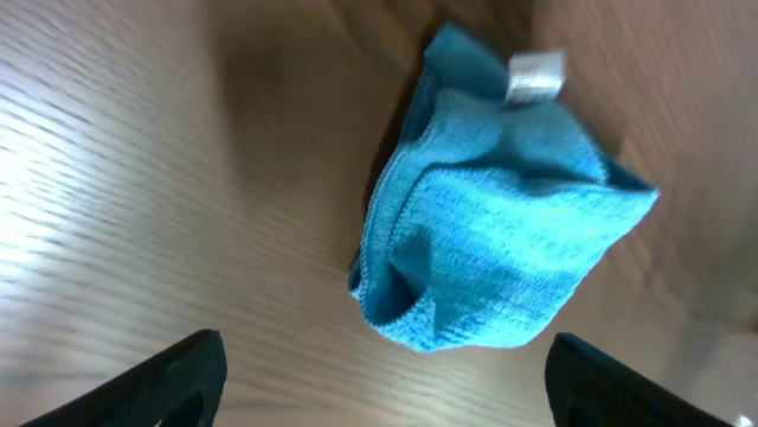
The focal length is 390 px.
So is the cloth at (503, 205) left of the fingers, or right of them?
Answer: right
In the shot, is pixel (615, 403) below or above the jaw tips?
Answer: below
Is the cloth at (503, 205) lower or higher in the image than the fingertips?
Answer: higher
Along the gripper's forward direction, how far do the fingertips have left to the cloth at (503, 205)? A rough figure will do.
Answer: approximately 3 inches
